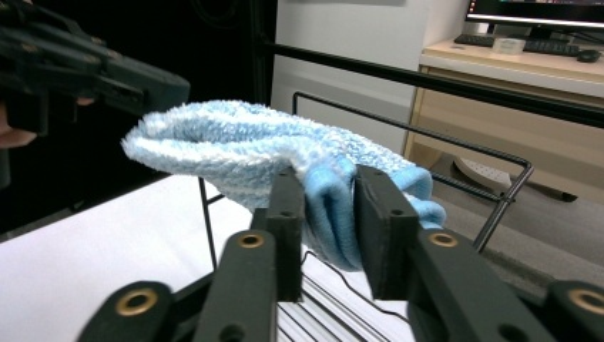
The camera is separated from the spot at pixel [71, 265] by 43.8 cm.
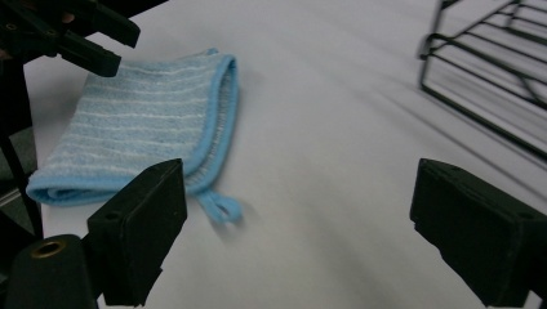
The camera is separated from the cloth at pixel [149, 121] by 24.7 cm.
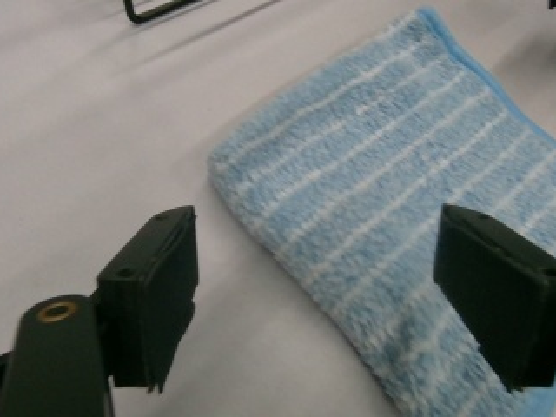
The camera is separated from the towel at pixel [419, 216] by 15.6 cm.
